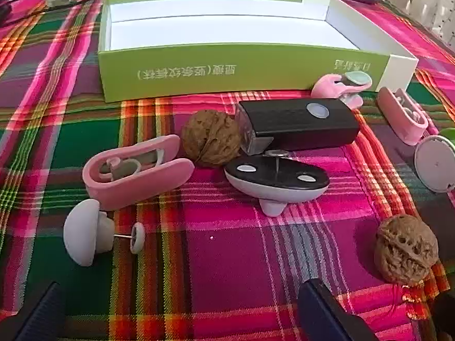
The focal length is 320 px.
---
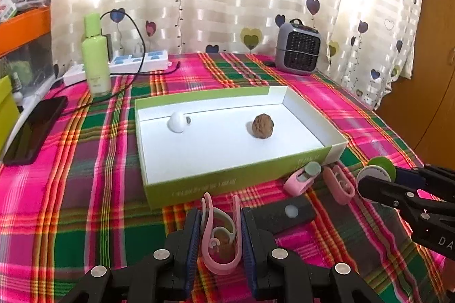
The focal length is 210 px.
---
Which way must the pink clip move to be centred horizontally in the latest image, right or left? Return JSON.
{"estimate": "left"}
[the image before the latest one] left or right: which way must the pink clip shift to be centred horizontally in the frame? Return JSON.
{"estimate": "right"}
